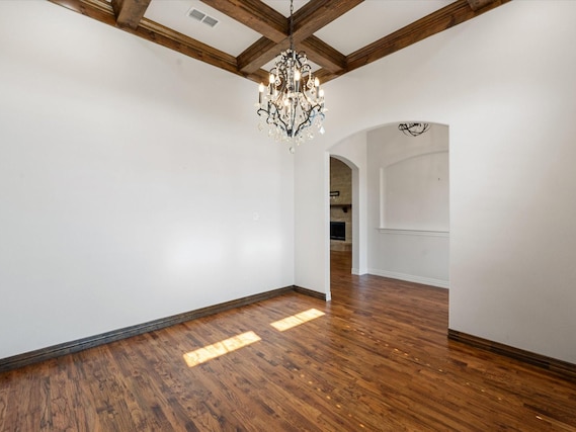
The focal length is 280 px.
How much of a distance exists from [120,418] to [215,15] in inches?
156

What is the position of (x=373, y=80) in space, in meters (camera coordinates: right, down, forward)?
(1.20, -1.89, 3.84)

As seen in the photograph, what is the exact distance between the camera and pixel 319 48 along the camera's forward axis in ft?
12.3

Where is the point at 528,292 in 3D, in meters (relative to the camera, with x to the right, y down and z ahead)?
(2.34, 0.75, 2.59)

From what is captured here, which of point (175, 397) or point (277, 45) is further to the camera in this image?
point (277, 45)

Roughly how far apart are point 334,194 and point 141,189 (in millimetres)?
7917

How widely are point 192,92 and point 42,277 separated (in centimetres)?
274

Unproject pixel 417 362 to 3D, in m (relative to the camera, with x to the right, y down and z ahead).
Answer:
(1.24, 1.40, 2.61)

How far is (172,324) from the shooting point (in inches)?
145

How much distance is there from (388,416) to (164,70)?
4325mm

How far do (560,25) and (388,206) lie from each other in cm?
395

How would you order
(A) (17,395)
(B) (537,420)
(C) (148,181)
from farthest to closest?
1. (C) (148,181)
2. (A) (17,395)
3. (B) (537,420)

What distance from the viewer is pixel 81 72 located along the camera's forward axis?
121 inches

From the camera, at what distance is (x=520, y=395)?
210 cm

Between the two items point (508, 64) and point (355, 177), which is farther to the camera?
point (355, 177)

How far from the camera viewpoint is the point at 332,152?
540cm

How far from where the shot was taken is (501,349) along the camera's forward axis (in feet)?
8.95

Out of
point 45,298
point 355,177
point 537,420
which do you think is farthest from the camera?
point 355,177

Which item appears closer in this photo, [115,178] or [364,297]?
[115,178]

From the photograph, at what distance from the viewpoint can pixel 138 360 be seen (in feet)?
9.24

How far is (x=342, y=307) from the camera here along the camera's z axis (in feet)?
13.7

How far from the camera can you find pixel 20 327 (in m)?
2.77

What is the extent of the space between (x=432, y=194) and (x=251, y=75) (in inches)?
155
